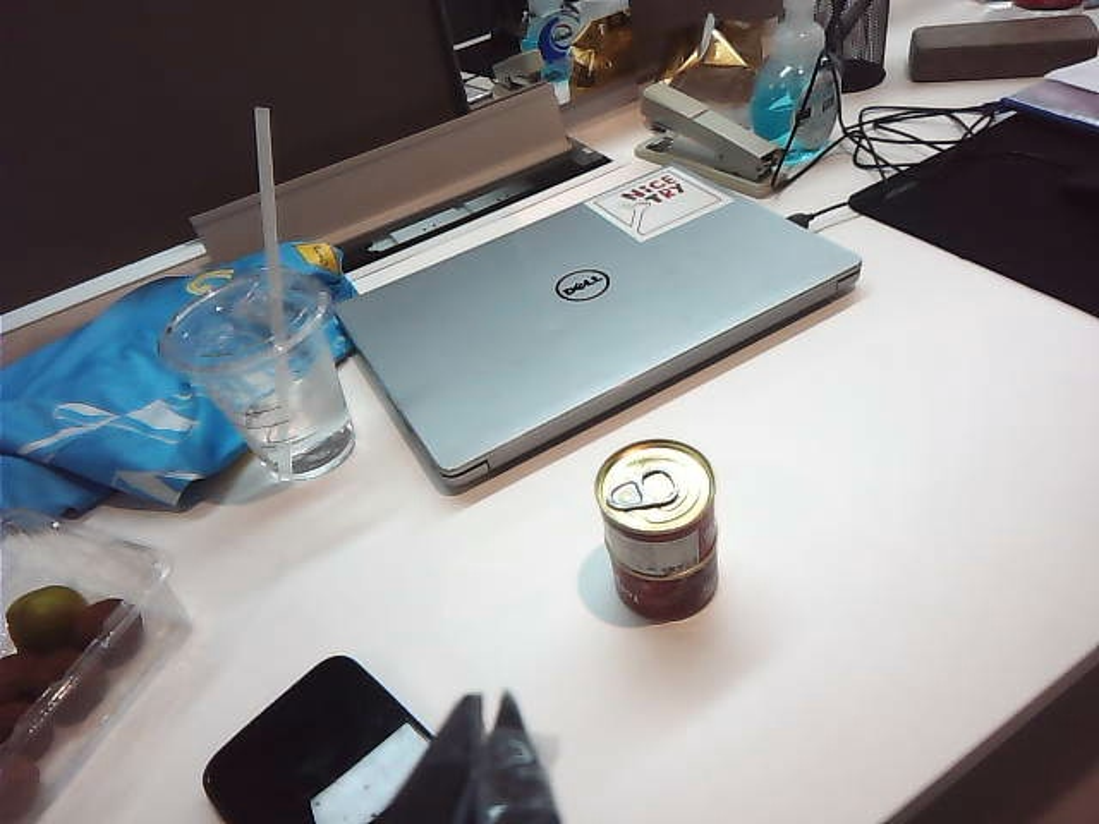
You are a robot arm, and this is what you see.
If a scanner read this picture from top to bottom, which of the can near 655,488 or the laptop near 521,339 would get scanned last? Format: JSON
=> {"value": "the can"}
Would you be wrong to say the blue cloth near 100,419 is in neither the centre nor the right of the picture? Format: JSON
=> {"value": "no"}
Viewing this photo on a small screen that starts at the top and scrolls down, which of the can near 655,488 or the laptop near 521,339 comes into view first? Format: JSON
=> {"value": "the laptop"}
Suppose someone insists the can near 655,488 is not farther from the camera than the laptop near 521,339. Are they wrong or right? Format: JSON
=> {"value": "right"}
